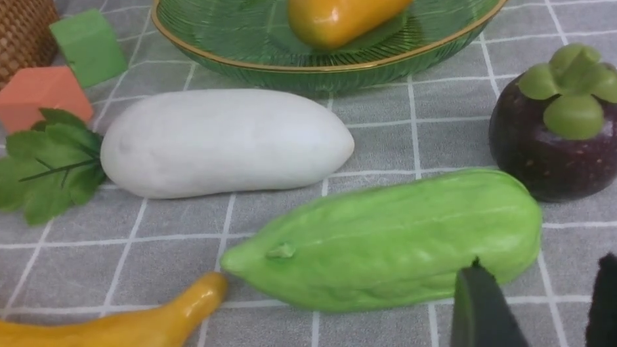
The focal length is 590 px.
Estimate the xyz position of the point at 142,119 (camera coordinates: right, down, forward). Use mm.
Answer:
(-81, -26, 292)

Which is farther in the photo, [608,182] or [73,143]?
[73,143]

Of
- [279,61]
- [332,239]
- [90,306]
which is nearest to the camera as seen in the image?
[332,239]

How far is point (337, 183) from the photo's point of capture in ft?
1.018

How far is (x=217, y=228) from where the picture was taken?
29.9 cm

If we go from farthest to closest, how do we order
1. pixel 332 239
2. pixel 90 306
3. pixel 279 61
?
pixel 279 61, pixel 90 306, pixel 332 239

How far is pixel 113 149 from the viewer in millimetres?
295

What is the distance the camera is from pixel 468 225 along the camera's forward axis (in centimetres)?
22.7

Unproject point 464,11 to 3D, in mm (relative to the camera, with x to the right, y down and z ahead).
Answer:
(105, -110, 402)

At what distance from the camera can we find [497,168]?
0.992ft

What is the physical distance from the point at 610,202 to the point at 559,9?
0.175 metres

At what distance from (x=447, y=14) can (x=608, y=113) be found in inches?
7.25

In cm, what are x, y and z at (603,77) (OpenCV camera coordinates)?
(12.1, -3.9, 24.4)

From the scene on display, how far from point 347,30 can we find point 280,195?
0.122 m

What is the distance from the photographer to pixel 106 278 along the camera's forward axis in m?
0.287

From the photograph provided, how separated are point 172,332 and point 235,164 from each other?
0.278 ft

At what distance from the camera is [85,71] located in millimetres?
402

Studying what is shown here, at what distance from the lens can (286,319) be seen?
0.841 feet

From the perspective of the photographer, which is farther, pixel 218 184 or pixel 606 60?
pixel 606 60

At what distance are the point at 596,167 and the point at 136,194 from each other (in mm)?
228

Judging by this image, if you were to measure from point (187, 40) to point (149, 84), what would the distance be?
40 millimetres

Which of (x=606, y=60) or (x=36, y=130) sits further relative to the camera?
(x=606, y=60)

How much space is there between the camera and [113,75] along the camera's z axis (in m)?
0.413
